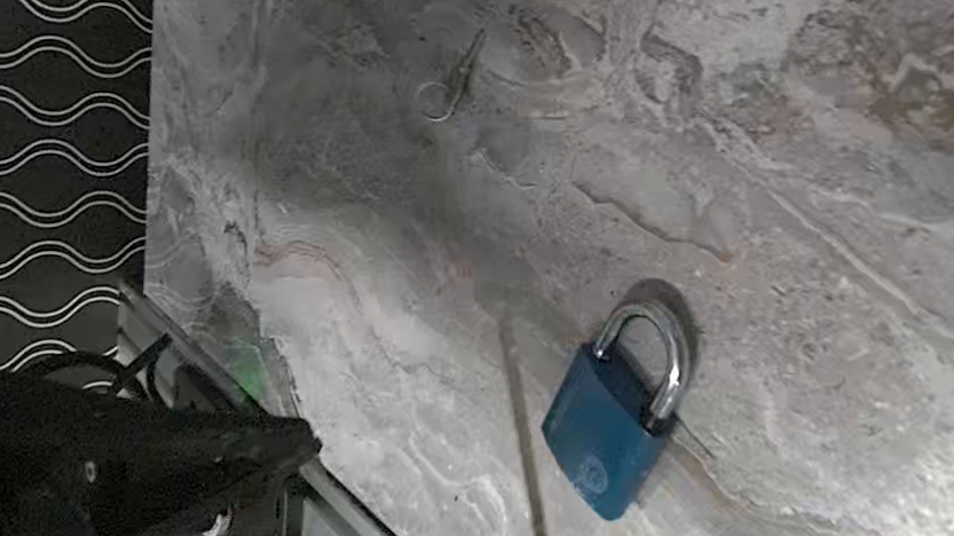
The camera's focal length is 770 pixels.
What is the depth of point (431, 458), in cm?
32.3
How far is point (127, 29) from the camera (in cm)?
68.2
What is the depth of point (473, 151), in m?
0.30
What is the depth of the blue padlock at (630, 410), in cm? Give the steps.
True size ≈ 3.7 cm
Endpoints: (565, 377), (672, 431)
Size in the image = sqrt((672 - 565)^2 + (431 - 377)^2) = 120 px
Depth = focal length * true size / size in the image = 770 * 3.7 / 120 = 23.7 cm
